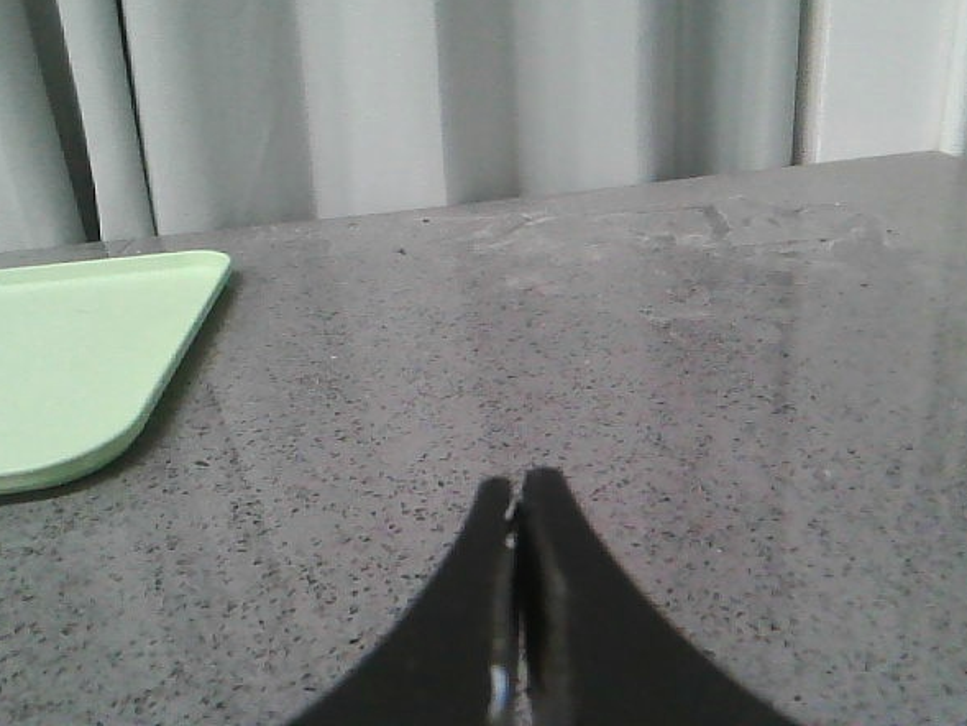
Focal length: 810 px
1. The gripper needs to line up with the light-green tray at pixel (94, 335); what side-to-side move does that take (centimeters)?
Roughly 23.3 cm to the left.
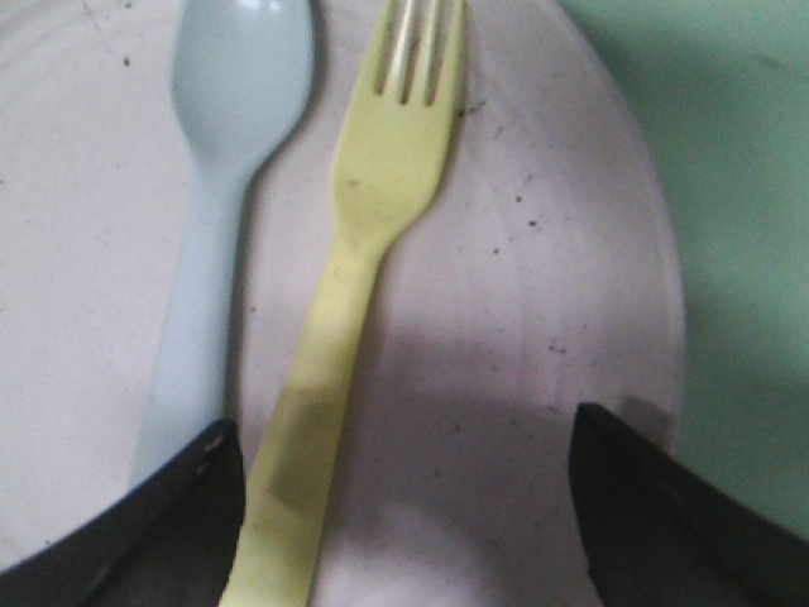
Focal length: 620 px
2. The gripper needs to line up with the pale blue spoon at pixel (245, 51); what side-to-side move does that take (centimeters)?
Roughly 3.7 cm to the left.
